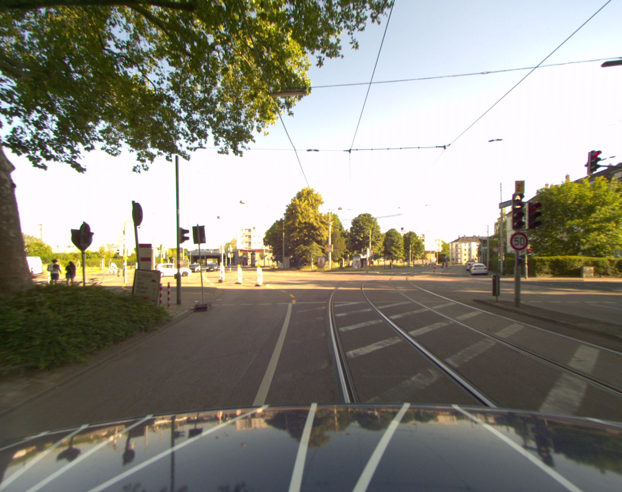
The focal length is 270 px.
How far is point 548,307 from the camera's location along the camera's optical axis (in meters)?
9.13

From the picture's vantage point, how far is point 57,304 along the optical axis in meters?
5.21

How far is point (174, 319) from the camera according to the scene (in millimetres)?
8260

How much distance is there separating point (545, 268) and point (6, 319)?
115 ft

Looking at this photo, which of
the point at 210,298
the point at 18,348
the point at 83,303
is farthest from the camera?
the point at 210,298

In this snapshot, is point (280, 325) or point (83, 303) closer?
point (83, 303)

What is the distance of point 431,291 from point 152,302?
498 inches

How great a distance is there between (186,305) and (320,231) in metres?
39.6

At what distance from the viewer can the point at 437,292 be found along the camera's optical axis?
13.5 metres

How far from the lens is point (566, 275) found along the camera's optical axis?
25.7 metres

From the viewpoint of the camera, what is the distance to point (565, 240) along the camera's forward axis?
2753 centimetres

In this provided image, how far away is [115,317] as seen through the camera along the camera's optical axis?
582 centimetres

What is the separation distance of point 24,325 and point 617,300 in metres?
18.6

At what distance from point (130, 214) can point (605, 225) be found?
37.9m

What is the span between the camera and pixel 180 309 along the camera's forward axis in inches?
390

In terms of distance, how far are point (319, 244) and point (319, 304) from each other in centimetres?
4298

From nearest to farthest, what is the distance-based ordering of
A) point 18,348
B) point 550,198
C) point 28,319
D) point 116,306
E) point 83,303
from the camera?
point 18,348
point 28,319
point 83,303
point 116,306
point 550,198

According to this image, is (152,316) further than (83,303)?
Yes

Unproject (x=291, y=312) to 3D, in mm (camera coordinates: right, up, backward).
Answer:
(-668, -2242, -9132)

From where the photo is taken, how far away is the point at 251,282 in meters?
23.1

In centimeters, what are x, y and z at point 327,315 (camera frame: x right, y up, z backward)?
(50, -209, -808)

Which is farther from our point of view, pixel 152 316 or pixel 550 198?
pixel 550 198

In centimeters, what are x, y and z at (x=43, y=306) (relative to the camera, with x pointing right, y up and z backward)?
(-496, -113, -506)
